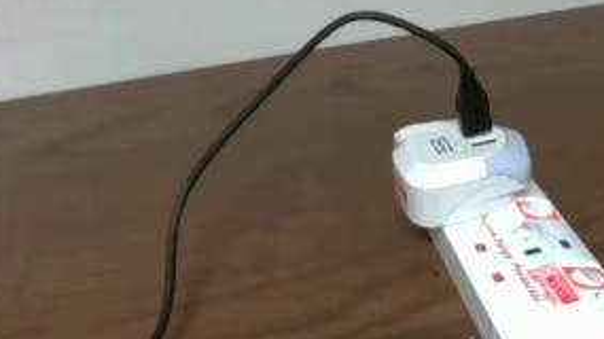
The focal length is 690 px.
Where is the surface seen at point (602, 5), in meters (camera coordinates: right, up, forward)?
(0.295, 0.161, 0.637)

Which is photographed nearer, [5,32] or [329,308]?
[329,308]

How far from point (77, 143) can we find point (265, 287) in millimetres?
232

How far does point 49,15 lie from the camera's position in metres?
0.588

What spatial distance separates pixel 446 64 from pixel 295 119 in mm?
144

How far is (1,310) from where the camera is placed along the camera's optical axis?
15.09 inches

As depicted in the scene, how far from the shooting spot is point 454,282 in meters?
0.349

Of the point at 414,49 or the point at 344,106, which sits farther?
the point at 414,49

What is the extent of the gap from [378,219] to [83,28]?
1.089 feet

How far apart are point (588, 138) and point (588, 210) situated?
8.2cm

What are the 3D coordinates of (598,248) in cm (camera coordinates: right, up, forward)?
(16.0, -4.3, 35.5)

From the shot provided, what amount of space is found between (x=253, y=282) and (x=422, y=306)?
0.300 ft

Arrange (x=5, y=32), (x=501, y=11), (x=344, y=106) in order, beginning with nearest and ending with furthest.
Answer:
(x=344, y=106) → (x=5, y=32) → (x=501, y=11)

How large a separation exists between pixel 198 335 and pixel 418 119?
0.769 ft

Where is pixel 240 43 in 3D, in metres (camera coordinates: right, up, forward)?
(-0.052, 0.112, 0.620)

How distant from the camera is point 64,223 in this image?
0.442 metres

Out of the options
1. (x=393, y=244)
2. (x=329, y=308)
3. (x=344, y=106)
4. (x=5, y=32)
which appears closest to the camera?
(x=329, y=308)

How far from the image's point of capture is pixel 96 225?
1.429ft

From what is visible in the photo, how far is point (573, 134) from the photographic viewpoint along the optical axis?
45.3 centimetres

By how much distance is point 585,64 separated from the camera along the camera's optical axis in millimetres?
537

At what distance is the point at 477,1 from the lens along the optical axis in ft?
2.044

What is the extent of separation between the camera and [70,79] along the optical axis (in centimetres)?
61.9

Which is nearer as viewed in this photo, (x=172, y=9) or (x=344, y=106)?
(x=344, y=106)
